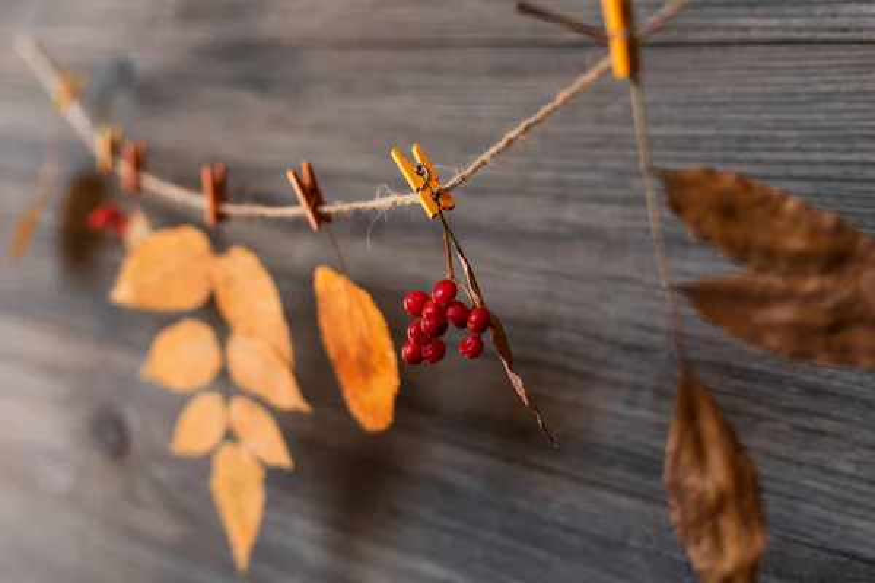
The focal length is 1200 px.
Operator: Estimate how far from the lens the clothespin located at (423, 181) is. In millimeters, please. Number only.
Robot: 431
Operator: What is the true 3D distance from the yellow autumn leaf located at (358, 349) to the clothespin located at (423, 181)? In millimeters, please. Number only.
Robot: 96
Operator: Taking depth into account, what's the distance between the cluster of red berry located at (439, 324) and the brown dried leaf located at (500, 343)? In millimeters, please. Number only.
Robot: 24
